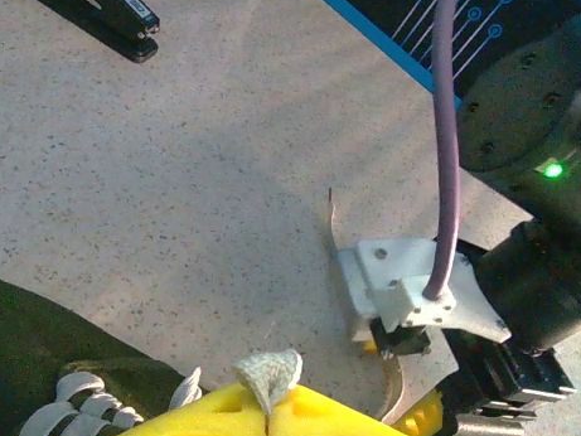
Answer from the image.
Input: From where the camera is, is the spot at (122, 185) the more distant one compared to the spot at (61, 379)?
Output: yes
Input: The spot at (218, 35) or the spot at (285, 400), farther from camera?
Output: the spot at (218, 35)
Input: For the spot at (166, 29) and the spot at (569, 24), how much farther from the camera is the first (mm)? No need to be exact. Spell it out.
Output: two hundred ninety millimetres
